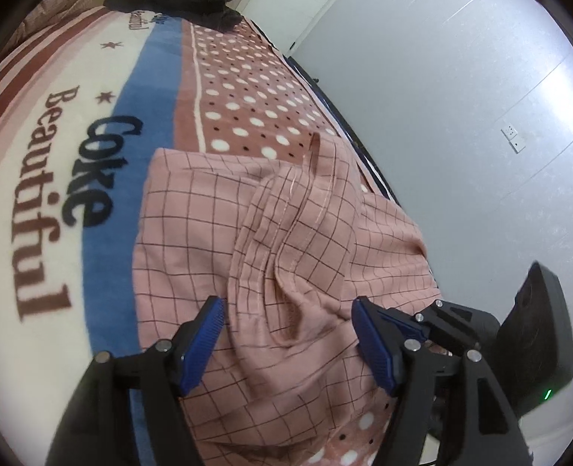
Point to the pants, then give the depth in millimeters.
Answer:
(290, 230), 147 millimeters

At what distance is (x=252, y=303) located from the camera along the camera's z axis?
134 millimetres

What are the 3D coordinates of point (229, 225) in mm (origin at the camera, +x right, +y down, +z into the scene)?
(-35, -5, 138)

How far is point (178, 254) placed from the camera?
4.86 inches

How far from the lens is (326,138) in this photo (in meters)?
0.17

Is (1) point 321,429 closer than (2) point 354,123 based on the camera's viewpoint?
Yes

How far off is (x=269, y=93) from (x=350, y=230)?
1.025ft

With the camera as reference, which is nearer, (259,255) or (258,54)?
(259,255)

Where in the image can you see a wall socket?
[513,135]

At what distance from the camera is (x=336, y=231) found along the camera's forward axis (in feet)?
0.51

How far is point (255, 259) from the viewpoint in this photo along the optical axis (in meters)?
0.14

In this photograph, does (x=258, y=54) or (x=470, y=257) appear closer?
(x=258, y=54)

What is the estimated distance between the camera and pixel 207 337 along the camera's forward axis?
0.09 metres

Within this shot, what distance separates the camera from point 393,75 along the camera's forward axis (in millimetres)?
1303

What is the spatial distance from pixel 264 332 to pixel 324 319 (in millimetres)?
39

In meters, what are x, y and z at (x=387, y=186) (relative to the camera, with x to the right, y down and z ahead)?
(0.738, -0.345, 1.541)

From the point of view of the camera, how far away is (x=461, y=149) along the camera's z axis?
3.496 ft

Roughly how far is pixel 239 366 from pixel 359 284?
119mm

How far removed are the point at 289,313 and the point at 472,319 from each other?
156mm
